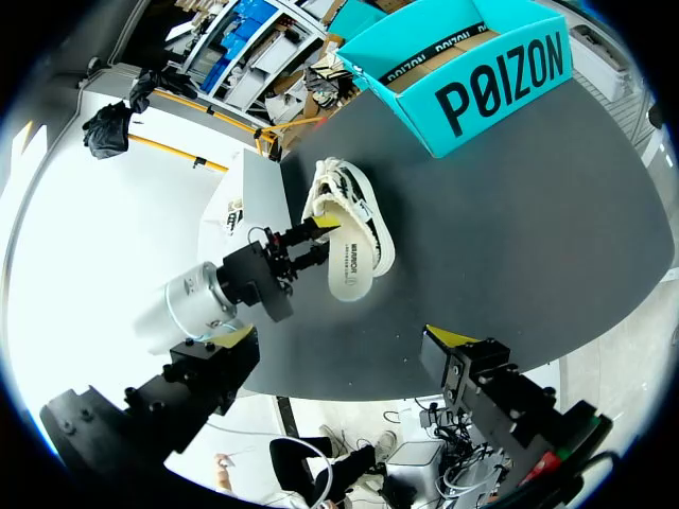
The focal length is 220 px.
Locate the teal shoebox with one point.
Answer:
(499,80)

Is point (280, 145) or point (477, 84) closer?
point (477, 84)

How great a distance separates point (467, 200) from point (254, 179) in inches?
19.37

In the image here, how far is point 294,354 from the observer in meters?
0.472

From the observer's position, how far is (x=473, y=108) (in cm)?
23.2

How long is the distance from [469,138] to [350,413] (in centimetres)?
154.7

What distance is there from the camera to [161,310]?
0.229m

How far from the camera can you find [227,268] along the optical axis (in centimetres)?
28.2

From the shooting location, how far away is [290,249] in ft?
1.777

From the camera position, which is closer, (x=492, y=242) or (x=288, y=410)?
(x=492, y=242)

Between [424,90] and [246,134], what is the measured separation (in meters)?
2.354

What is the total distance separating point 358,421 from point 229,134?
2678 mm

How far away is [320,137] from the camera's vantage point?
557mm

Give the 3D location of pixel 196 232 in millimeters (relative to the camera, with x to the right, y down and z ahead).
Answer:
(-1143, -158, 1494)

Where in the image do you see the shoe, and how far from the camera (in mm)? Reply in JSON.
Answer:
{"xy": [355, 228], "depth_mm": 336}

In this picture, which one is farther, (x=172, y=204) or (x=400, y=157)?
(x=172, y=204)

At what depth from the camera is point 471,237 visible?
28.0 cm

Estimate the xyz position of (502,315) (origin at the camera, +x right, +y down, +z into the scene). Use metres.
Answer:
(0.213, 0.083, 0.232)

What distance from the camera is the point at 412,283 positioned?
1.079ft
